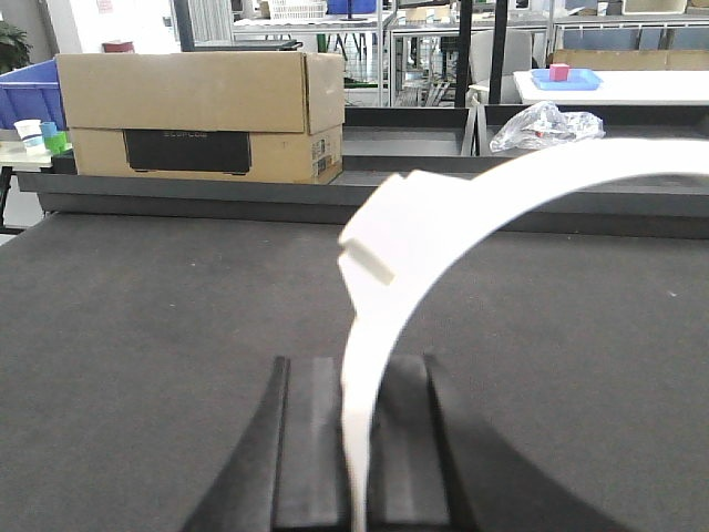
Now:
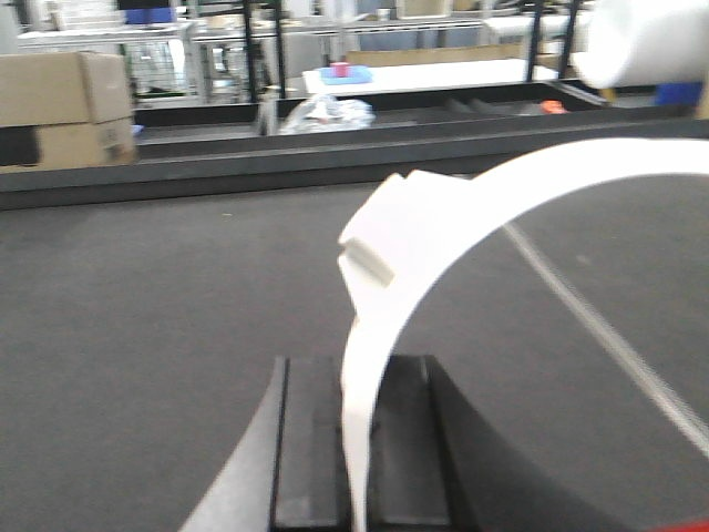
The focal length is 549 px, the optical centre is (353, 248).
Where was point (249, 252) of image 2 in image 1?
[471, 313]
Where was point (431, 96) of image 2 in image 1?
[676, 112]
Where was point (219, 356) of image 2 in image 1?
hidden
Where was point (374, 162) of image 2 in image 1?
[635, 208]
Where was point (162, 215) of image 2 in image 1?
hidden
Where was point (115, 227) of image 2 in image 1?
[317, 253]
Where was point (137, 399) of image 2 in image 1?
hidden
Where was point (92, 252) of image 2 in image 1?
[293, 282]
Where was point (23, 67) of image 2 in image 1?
[247, 69]
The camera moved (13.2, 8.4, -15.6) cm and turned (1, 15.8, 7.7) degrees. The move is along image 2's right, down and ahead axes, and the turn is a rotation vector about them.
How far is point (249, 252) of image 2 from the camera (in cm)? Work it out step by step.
In image 1: (471, 313)
Lens distortion: small
Corrected for the turn = (471, 313) rotated by (-1, -15.8, -7.7) degrees = (326, 315)
Disparity in x = 326 - 249 = 77 px
Pixels from centre = 326 - 353 = -27 px
Depth = (focal length · move right - pixels from centre · move ahead) / disparity = (549 · 13.2 - (-27) · (-15.6)) / 77 = (7246.8 - 421.2) / 77 = 6825.6 / 77 = 88.6 cm
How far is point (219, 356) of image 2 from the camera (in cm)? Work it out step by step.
In image 1: hidden, so can't triangulate
Depth ≈ 65.6 cm
